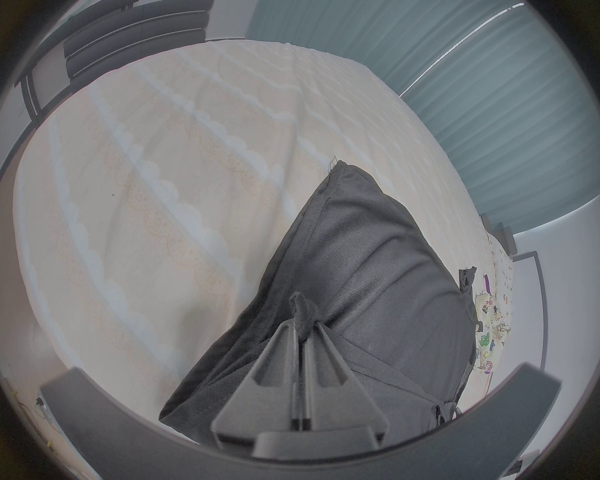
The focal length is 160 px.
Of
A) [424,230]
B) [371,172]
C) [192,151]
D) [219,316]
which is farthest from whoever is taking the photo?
[424,230]

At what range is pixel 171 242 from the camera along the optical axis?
94 mm

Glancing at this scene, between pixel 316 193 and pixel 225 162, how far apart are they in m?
0.09

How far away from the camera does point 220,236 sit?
0.359 feet

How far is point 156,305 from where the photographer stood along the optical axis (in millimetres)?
79

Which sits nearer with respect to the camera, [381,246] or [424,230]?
[381,246]

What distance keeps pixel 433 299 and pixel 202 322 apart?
296mm

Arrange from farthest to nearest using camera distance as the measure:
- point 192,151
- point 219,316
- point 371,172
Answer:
point 371,172
point 192,151
point 219,316

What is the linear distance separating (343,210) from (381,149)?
19.5 centimetres

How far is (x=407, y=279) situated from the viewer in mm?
176

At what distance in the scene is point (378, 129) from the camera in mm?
281

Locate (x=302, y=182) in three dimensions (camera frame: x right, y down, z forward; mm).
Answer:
(4, -56, 152)

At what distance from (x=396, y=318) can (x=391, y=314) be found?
11 millimetres

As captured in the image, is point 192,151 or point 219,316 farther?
point 192,151

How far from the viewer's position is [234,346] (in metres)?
0.09

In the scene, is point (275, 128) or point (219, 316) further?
point (275, 128)

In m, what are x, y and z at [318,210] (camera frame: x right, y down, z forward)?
(0.018, -0.027, 0.145)

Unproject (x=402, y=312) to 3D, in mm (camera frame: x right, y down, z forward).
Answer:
(119, 84, 160)

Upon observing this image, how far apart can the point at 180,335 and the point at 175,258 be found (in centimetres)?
5.1

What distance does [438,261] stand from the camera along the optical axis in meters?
0.23

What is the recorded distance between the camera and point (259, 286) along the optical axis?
111mm

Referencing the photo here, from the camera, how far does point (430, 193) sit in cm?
31.0

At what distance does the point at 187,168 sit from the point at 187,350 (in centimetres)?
13.4
